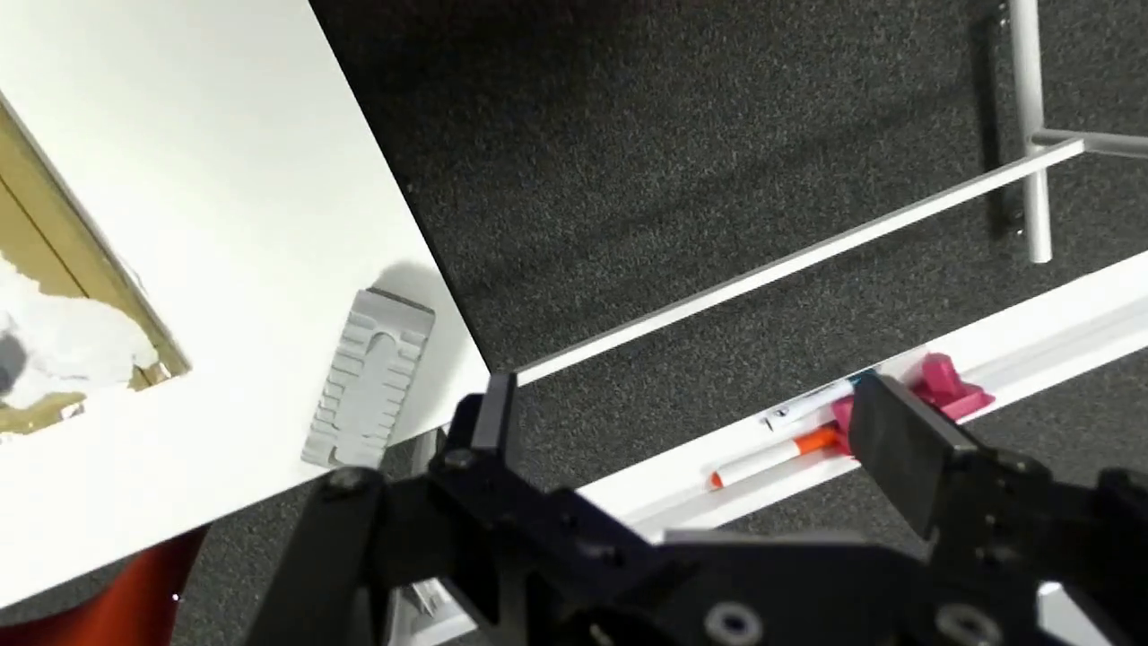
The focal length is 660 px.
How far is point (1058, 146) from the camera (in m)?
1.122
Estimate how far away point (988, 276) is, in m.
1.375
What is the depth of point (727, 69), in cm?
117.6
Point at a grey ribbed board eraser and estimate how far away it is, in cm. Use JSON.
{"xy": [388, 326], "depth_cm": 41.4}
